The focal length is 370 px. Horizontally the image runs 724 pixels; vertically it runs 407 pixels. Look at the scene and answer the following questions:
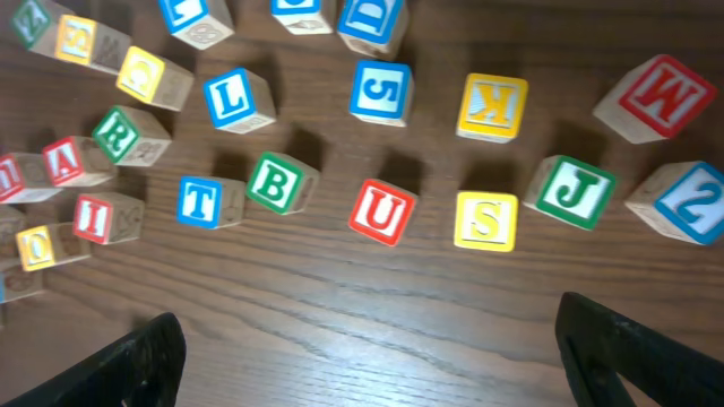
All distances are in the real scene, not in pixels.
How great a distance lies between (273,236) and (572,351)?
0.20 metres

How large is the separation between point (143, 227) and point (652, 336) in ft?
1.00

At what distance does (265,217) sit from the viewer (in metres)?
0.26

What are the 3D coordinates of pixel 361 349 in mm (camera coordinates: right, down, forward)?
(2, 99, 245)

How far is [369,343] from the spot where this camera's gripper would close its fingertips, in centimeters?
16.0

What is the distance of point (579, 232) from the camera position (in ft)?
0.69

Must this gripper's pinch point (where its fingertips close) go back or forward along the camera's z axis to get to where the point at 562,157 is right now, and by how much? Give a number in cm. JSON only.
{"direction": "forward", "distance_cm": 8.8}

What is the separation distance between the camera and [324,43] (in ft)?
0.79

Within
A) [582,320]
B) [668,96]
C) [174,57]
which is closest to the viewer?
[582,320]

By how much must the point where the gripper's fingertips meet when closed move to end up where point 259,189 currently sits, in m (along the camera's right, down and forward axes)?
(-0.060, -0.042, 0.128)

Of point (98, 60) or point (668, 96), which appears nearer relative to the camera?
point (668, 96)

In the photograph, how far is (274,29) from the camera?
0.25m

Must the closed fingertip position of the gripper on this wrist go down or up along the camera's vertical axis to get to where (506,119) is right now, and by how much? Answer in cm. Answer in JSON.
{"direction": "up", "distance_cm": 7.7}

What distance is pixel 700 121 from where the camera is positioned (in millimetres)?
194

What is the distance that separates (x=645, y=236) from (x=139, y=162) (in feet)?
1.07

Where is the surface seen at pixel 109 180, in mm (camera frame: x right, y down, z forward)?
(-195, -17, 285)

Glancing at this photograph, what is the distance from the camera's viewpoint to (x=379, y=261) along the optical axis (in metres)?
0.24

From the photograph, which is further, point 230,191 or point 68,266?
point 68,266

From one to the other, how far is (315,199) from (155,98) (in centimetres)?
12.4

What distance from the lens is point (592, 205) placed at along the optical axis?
0.592 ft

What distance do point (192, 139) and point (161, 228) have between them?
0.07 m

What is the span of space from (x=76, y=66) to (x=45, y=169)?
0.09 meters

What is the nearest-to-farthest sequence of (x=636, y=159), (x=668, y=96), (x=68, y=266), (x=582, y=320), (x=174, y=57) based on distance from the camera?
(x=582, y=320) < (x=668, y=96) < (x=636, y=159) < (x=174, y=57) < (x=68, y=266)

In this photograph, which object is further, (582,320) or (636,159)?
(636,159)

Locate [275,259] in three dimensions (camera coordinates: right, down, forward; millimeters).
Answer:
(-58, 40, 256)

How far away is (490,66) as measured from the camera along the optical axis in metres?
0.22

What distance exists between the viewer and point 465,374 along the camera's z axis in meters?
0.23
